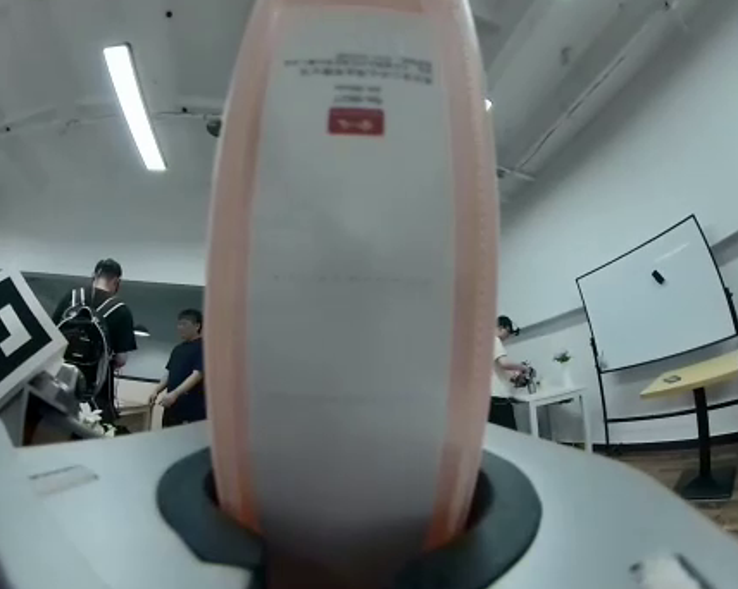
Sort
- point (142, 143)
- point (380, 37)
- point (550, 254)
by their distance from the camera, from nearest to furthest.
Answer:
point (380, 37), point (142, 143), point (550, 254)

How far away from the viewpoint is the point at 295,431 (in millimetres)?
53

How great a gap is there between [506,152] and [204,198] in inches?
148.57

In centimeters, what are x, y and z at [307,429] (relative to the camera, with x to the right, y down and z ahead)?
(-1.3, 3.0, 5.3)

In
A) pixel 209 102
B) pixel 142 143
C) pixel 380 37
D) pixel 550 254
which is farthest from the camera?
pixel 550 254

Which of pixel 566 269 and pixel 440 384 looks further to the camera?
pixel 566 269

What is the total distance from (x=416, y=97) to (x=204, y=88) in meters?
3.011

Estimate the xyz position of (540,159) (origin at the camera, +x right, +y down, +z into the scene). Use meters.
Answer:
(1.892, -1.445, 2.354)

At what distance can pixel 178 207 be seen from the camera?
282.3 centimetres

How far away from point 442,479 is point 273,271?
0.064 meters

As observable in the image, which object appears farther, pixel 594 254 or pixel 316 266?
pixel 594 254

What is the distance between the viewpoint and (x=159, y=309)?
3.665 metres

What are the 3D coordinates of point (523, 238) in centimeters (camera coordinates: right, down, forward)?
(182.6, -64.0, 279.6)

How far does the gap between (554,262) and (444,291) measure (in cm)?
306.3

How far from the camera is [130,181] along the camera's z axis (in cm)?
261.6

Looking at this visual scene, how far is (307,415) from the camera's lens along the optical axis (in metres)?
0.053

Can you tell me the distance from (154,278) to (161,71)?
7.354ft

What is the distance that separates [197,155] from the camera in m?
2.446

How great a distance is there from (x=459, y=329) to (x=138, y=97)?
7.756 feet

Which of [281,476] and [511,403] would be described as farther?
[511,403]

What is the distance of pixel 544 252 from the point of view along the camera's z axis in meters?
2.536

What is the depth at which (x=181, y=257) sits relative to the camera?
2712 millimetres

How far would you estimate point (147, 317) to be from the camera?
357.6cm
